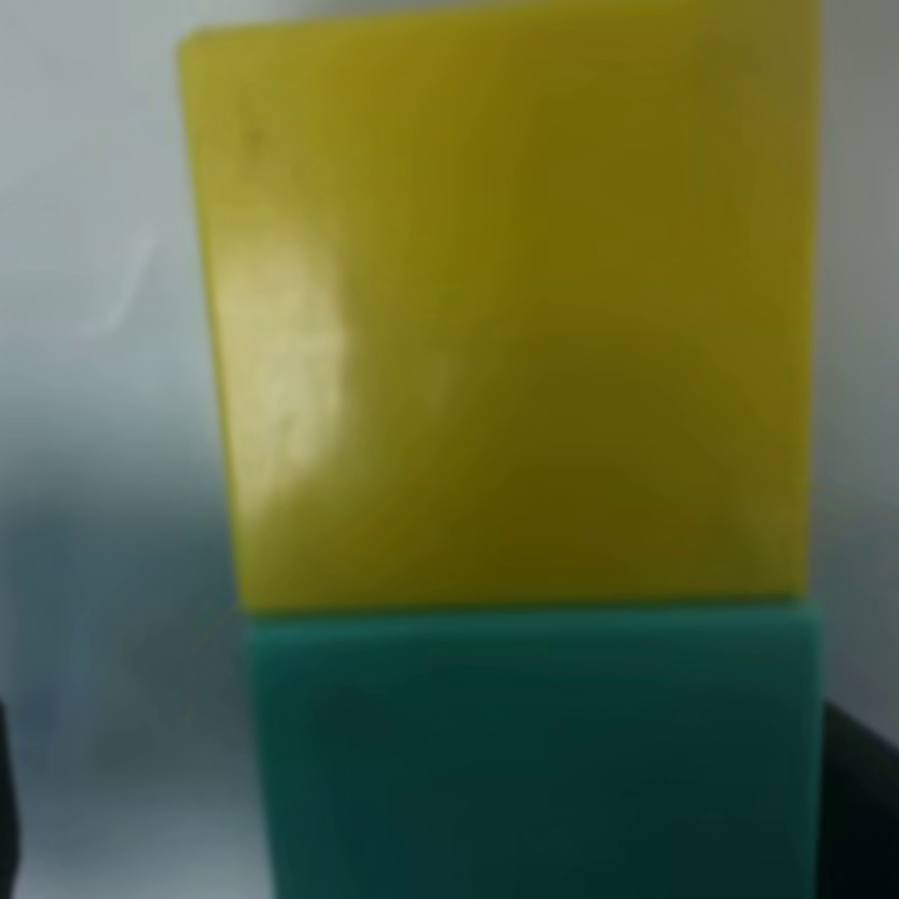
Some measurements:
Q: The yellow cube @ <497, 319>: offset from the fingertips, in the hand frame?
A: I'd say 1.0 cm to the right, 5.1 cm up and 1.7 cm back.
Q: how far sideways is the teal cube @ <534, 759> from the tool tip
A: 1.3 cm to the right to line up with the teal cube @ <534, 759>.
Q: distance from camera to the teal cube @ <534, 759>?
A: Approximately 8.9 cm.
